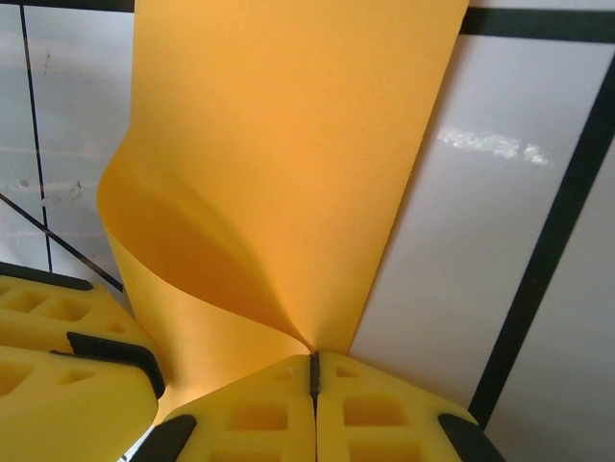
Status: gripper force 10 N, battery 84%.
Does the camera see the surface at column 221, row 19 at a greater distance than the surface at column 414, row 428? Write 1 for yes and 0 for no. 1
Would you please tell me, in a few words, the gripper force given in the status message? 10 N
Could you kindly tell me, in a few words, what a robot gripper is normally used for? Grasping and holding objects.
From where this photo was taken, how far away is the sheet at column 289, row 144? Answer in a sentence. The depth of the sheet at column 289, row 144 is 8.5 centimetres.
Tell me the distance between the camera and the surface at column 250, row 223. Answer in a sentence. The depth of the surface at column 250, row 223 is 9.8 centimetres.
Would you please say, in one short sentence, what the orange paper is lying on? The orange paper is on a white surface with dark lines.
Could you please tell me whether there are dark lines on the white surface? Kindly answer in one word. Yes
